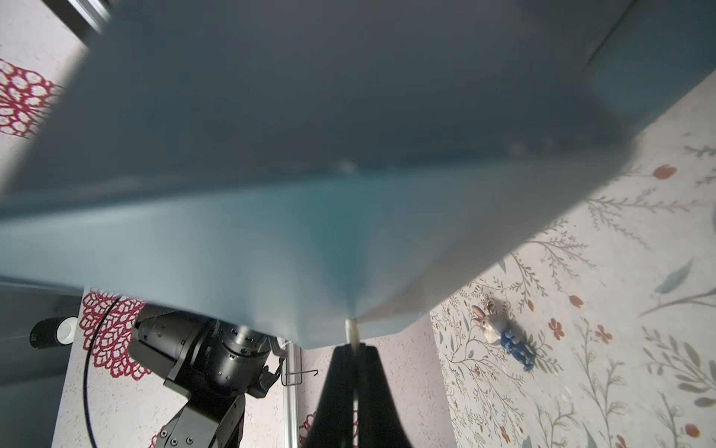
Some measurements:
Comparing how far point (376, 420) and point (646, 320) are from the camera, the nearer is point (376, 420).
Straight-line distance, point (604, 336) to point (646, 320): 3.6 centimetres.
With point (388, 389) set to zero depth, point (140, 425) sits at 54.5 centimetres.
